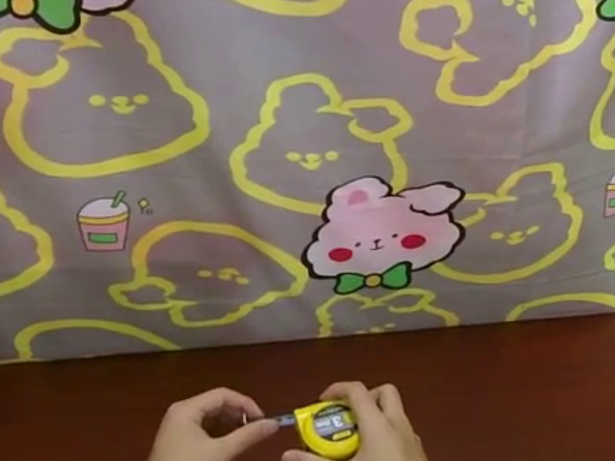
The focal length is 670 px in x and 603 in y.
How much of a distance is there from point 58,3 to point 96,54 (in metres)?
0.060

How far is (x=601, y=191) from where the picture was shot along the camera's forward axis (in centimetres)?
80.9

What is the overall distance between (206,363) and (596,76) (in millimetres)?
630

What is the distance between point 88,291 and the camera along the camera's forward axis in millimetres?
822

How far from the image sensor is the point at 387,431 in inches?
22.63

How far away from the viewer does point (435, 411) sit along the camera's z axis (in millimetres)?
843

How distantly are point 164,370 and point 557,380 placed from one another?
0.509m

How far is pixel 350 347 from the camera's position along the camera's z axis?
3.078 feet

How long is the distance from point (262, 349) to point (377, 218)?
284 mm

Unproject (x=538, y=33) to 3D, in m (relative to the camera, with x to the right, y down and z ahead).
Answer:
(0.242, -0.227, 0.664)

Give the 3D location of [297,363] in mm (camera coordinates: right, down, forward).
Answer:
(-11, 197, 927)

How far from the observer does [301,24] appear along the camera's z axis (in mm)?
629

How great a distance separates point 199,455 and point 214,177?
309 mm

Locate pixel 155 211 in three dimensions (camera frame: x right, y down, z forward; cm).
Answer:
(-16.9, -2.4, 76.2)

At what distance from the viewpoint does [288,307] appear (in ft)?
2.836

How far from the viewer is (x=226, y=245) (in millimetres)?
795

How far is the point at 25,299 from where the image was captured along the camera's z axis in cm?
82.5
